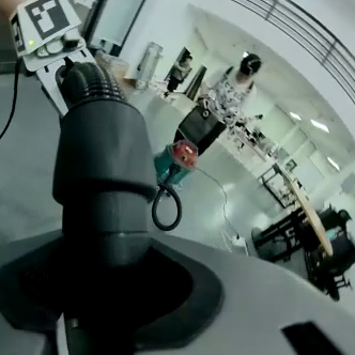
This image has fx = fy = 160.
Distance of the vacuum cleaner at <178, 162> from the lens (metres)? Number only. 1.420
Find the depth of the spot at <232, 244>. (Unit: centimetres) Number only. 183.0
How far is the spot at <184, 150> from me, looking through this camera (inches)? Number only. 56.5
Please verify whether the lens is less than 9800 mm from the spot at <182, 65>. Yes.
